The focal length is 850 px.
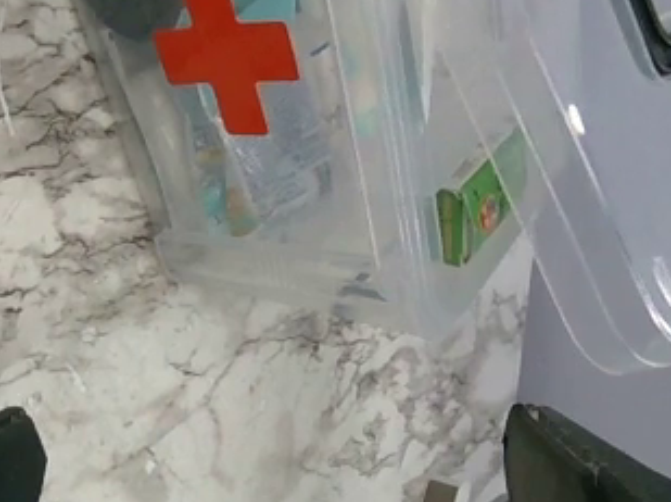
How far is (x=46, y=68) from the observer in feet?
0.973

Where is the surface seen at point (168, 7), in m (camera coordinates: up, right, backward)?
(0.077, -0.054, -0.277)

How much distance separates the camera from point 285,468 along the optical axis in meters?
0.459

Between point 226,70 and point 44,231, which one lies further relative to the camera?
point 44,231

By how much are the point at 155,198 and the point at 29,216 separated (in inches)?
2.14

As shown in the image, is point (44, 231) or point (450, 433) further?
point (450, 433)

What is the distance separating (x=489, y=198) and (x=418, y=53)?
0.083 metres

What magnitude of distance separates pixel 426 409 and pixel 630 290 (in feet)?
1.305

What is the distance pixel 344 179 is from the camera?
26.6cm

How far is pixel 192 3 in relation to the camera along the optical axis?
0.270 metres

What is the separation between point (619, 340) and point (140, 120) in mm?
183

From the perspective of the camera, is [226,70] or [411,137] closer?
[411,137]

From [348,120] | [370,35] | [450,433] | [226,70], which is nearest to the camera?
[370,35]

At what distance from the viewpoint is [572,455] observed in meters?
0.115

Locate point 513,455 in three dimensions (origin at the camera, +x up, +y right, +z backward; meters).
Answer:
(-0.035, 0.030, -0.144)

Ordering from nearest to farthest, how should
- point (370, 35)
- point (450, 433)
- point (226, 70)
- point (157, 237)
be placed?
point (370, 35), point (226, 70), point (157, 237), point (450, 433)

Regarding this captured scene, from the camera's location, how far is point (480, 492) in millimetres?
735

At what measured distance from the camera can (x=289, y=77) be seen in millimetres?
261

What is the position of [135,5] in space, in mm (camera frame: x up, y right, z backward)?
(80, -66, -285)

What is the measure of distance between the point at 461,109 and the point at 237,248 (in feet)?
0.318

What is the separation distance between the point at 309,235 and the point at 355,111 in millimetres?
57

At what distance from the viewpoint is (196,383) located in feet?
1.263

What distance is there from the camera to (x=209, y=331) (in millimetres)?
389
